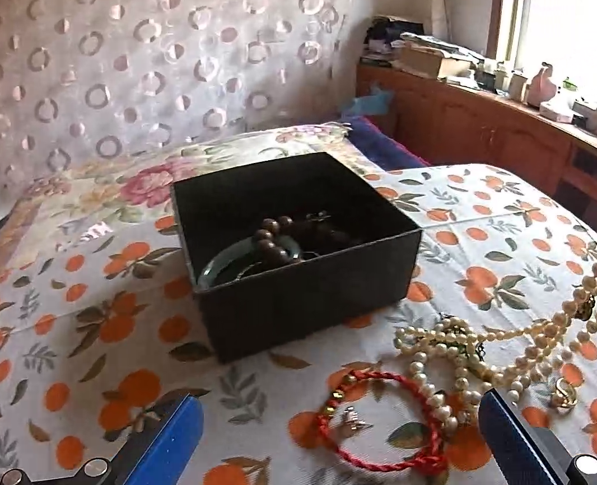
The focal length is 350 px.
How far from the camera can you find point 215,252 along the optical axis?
0.259 m

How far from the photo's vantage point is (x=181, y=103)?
1.813 metres

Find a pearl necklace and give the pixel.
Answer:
[522,334]

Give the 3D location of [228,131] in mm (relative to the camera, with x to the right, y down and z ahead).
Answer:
(-434, -687, 2020)

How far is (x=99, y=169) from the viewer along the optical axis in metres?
1.150

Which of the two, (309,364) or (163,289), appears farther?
(163,289)

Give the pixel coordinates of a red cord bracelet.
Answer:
(382, 420)

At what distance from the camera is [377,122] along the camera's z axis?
180.7cm

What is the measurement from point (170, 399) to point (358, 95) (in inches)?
90.71

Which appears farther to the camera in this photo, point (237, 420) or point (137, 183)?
point (137, 183)

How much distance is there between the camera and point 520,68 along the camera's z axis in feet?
4.842

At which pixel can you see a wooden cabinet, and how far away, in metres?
[511, 129], 1.184 metres

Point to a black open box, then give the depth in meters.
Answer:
(298, 247), 0.222 meters

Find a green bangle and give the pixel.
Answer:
(225,269)

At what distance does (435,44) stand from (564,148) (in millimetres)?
878

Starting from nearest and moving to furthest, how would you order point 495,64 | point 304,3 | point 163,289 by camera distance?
point 163,289 → point 495,64 → point 304,3

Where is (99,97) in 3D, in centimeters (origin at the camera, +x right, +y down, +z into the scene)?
(-111.8, -84.5, 157.5)

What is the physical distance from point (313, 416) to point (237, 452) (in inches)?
1.66

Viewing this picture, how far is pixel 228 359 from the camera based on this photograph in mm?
179

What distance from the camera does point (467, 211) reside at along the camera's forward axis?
31.4 centimetres

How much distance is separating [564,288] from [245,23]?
203.0 cm

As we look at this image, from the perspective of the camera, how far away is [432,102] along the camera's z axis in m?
1.567
